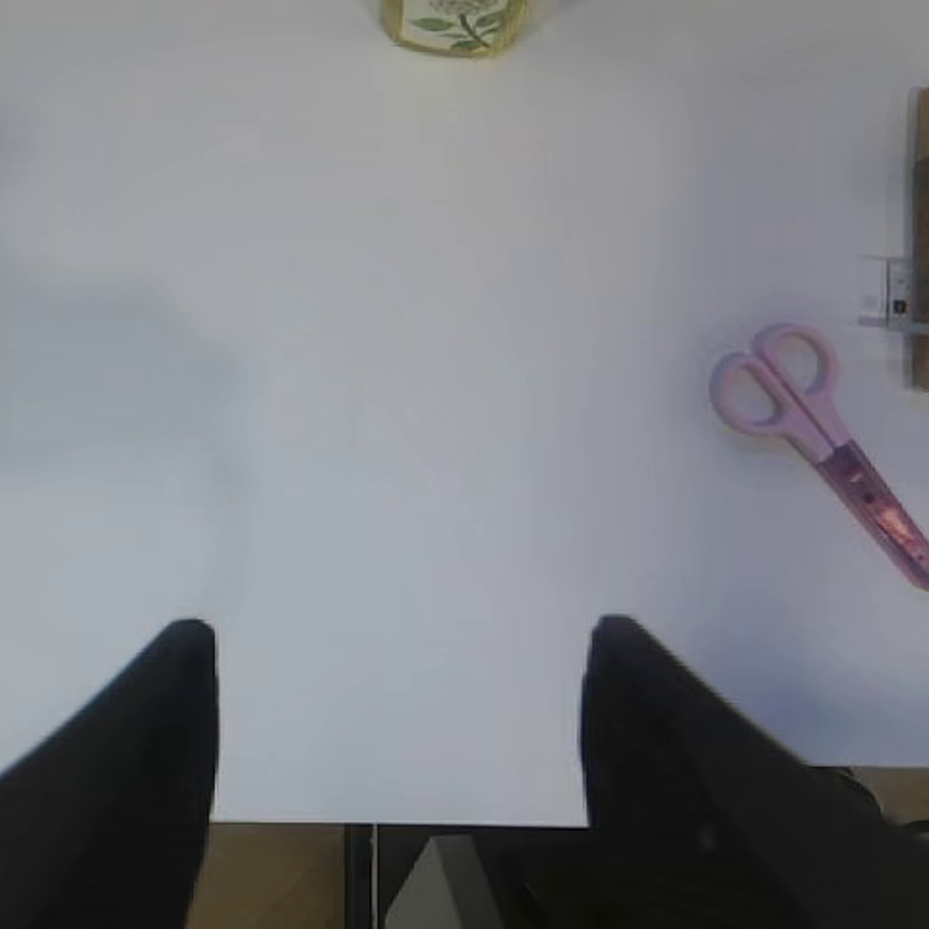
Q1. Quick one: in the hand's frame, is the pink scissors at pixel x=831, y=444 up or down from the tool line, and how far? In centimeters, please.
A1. 7.2 centimetres down

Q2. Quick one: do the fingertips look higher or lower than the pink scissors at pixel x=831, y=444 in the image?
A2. lower

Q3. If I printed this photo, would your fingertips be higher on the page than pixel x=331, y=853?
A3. yes

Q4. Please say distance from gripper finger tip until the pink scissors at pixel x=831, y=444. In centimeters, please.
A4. 32.9 centimetres

